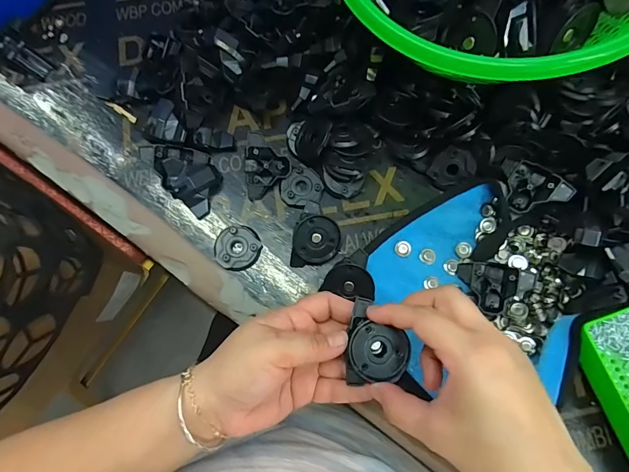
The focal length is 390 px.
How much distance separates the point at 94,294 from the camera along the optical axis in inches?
19.87

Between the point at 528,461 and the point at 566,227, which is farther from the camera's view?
the point at 566,227

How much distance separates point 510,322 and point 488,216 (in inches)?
3.84

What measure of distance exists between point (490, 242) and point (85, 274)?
1.496ft

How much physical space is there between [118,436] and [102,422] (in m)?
0.017

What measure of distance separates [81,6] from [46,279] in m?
0.296

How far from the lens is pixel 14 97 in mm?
395

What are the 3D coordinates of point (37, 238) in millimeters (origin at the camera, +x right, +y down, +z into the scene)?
(-287, 2, 405)

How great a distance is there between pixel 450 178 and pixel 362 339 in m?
0.182

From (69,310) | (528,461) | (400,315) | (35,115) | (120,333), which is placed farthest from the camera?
(120,333)

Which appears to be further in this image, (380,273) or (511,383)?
(380,273)

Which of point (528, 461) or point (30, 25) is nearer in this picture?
point (528, 461)

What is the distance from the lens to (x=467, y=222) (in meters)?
0.360

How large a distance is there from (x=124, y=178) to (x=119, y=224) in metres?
0.051

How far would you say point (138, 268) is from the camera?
599mm

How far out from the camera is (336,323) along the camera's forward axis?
306mm

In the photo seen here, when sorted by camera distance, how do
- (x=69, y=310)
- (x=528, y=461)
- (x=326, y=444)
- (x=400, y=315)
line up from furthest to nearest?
1. (x=69, y=310)
2. (x=326, y=444)
3. (x=400, y=315)
4. (x=528, y=461)

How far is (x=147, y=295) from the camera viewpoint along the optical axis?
74.8cm

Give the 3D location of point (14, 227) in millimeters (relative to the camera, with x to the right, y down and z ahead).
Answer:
(-293, -8, 382)

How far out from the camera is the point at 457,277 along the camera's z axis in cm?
35.4

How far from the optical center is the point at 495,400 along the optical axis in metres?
0.207

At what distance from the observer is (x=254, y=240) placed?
36.4 centimetres

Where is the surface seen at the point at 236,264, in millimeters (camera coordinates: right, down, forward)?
(-72, 26, 358)
